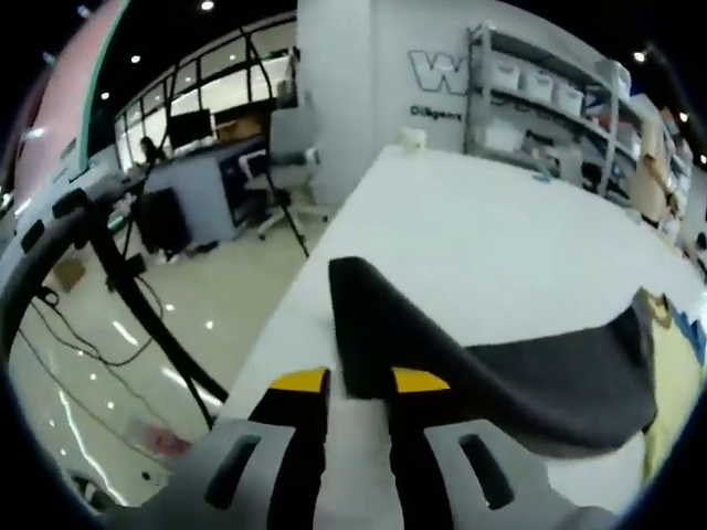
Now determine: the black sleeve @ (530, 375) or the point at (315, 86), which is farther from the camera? The point at (315, 86).
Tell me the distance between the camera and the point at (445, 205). 33.4 cm.
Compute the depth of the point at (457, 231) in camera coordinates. 27.2 cm.
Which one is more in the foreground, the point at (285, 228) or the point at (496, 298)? The point at (496, 298).
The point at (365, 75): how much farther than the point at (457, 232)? 133.8 cm.
